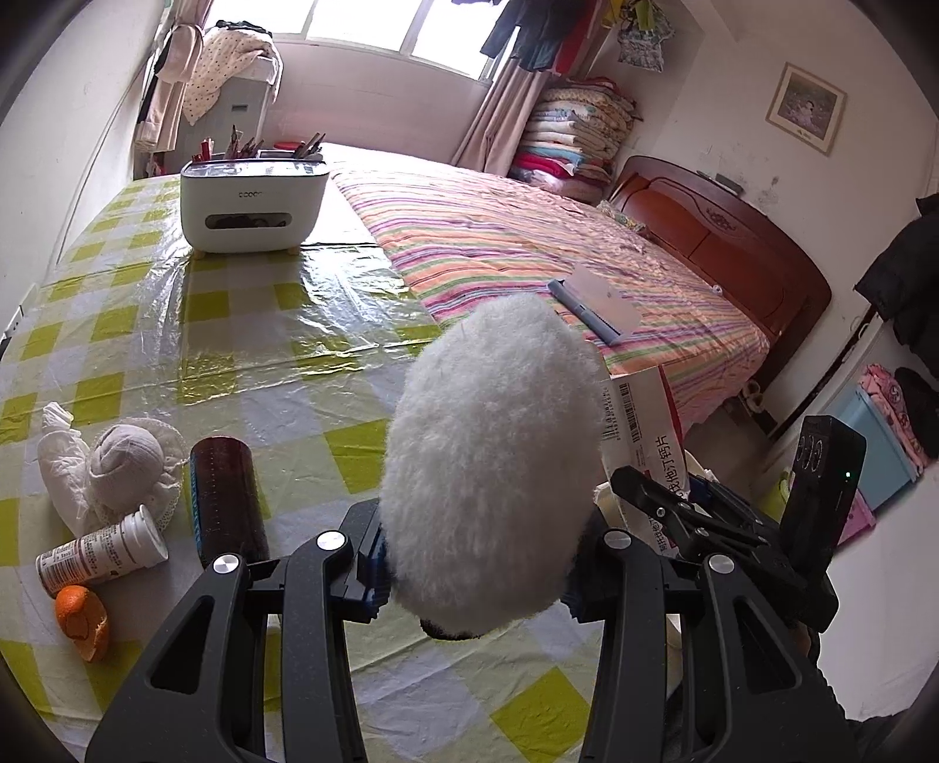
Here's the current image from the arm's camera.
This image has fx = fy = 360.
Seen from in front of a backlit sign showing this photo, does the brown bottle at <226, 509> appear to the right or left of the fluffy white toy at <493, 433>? Left.
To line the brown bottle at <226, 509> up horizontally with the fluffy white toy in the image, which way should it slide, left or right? Right.
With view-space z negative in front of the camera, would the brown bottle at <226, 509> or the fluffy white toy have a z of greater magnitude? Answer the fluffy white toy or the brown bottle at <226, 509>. The brown bottle.
